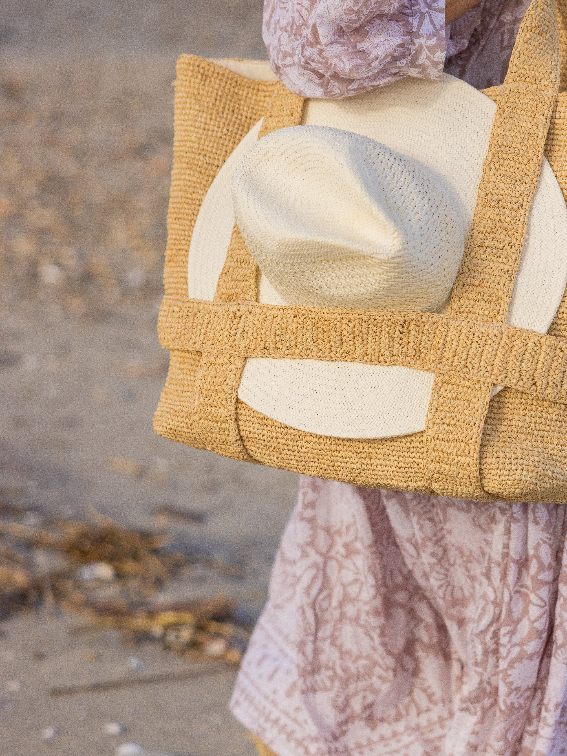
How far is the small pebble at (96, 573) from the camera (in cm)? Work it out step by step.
Opposite edges: (77, 576), (114, 569)
Actual size ~ 11.7 cm
Size in the image = sqrt((114 - 77)**2 + (576 - 569)**2) = 38 px
Focal length ~ 1110 px
Depth = focal length * actual size / size in the image = 1110 * 11.7 / 38 = 341.8 cm
